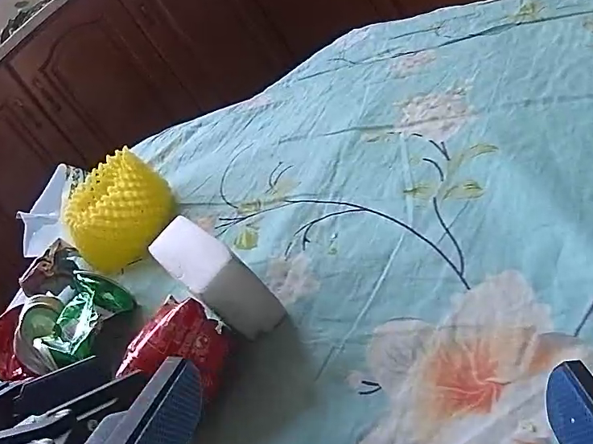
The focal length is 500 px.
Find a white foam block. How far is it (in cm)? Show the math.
Location: (191, 255)
Opposite edges: (200, 299), (238, 257)
Apparent span = sqrt((238 - 200)^2 + (299 - 257)^2) = 57 px
Actual span: about 2.7 cm
Distance from the camera = focal length * actual span / apparent span = 500 * 2.7 / 57 = 23.7 cm
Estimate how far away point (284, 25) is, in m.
1.407
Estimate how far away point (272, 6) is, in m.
1.371
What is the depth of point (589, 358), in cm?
16.3
